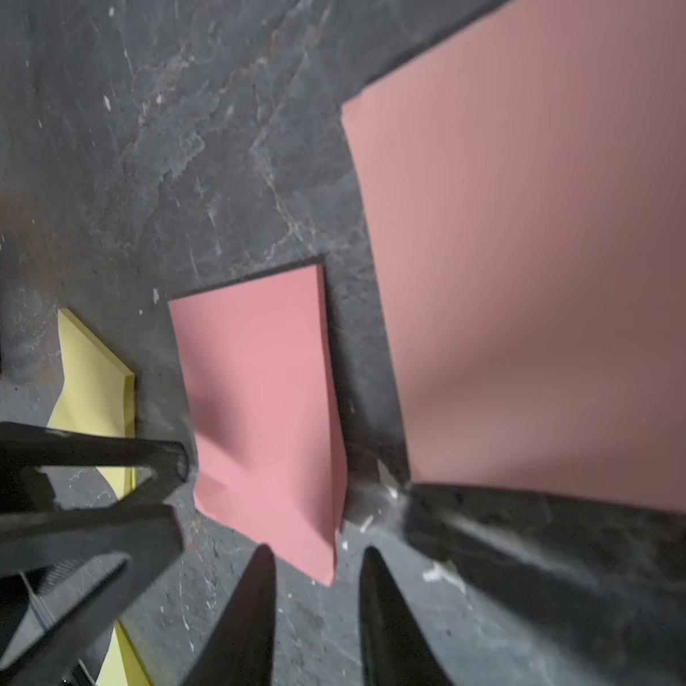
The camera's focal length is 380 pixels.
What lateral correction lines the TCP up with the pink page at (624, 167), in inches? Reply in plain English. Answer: Maybe 1.7 inches to the right.
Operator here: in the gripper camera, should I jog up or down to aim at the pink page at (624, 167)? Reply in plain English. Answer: Go up.
